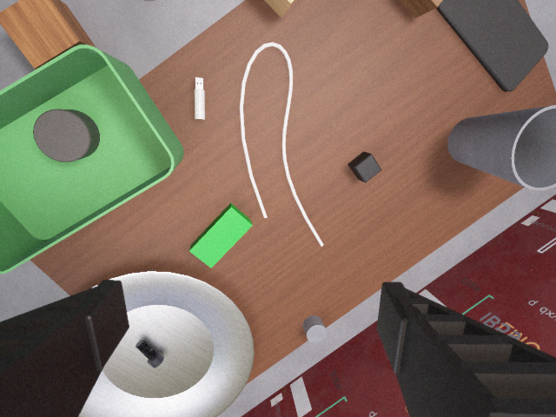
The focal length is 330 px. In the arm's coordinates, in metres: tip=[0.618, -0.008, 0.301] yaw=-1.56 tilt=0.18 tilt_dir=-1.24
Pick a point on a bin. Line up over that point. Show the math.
Bin: pixel (91, 180)
Where the gripper would land: (230, 171)
Error right in the picture ~ -0.154 m
Error up in the picture ~ -0.006 m
Picture right, in the arm's axes = (cos(yaw), sin(yaw)) = (cos(-1.56), sin(-1.56)) = (0.011, -1.000)
Picture up, in the arm's axes = (-sin(yaw), cos(yaw)) = (1.000, 0.011)
Move = error right * picture right + error up * picture up = -0.154 * (0.011, -1.000) + (-0.006) * (1.000, 0.011) = (-0.008, 0.154) m
Target = tip + move = (0.618, -0.008) + (-0.008, 0.154) = (0.610, 0.146) m
Distance to move = sqrt((-0.008)**2 + 0.154**2) = 0.154 m
Lined up to begin with (within 0.02 m)? 0.154 >= 0.02, so no
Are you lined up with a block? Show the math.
Block: pixel (221, 235)
Where the gripper would land: (230, 171)
Error right in the picture ~ -0.014 m
Error up in the picture ~ -0.074 m
Picture right, in the arm's axes = (cos(yaw), sin(yaw)) = (cos(-1.56), sin(-1.56)) = (0.011, -1.000)
Picture up, in the arm's axes = (-sin(yaw), cos(yaw)) = (1.000, 0.011)
Move = error right * picture right + error up * picture up = -0.014 * (0.011, -1.000) + (-0.074) * (1.000, 0.011) = (-0.074, 0.013) m
Target = tip + move = (0.618, -0.008) + (-0.074, 0.013) = (0.544, 0.005) m
Distance to move = sqrt((-0.074)**2 + 0.013**2) = 0.075 m
Lined up (within 0.02 m)? 0.075 >= 0.02, so no
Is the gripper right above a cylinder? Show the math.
Cylinder: pixel (66, 135)
Where the gripper would land: (230, 171)
Error right in the picture ~ -0.161 m
Error up in the picture ~ 0.045 m
Picture right, in the arm's axes = (cos(yaw), sin(yaw)) = (cos(-1.56), sin(-1.56)) = (0.011, -1.000)
Picture up, in the arm's axes = (-sin(yaw), cos(yaw)) = (1.000, 0.011)
Move = error right * picture right + error up * picture up = -0.161 * (0.011, -1.000) + 0.045 * (1.000, 0.011) = (0.043, 0.161) m
Target = tip + move = (0.618, -0.008) + (0.043, 0.161) = (0.661, 0.153) m
Distance to move = sqrt(0.043**2 + 0.161**2) = 0.167 m
Lined up (within 0.02 m)? 0.167 >= 0.02, so no
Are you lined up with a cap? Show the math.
Cap: pixel (314, 329)
Where the gripper would land: (230, 171)
Error right in the picture ~ 0.108 m
Error up in the picture ~ -0.217 m
Picture right, in the arm's axes = (cos(yaw), sin(yaw)) = (cos(-1.56), sin(-1.56)) = (0.011, -1.000)
Picture up, in the arm's axes = (-sin(yaw), cos(yaw)) = (1.000, 0.011)
Move = error right * picture right + error up * picture up = 0.108 * (0.011, -1.000) + (-0.217) * (1.000, 0.011) = (-0.216, -0.110) m
Target = tip + move = (0.618, -0.008) + (-0.216, -0.110) = (0.402, -0.118) m
Distance to move = sqrt((-0.216)**2 + (-0.110)**2) = 0.242 m
Lined up (within 0.02 m)? 0.242 >= 0.02, so no
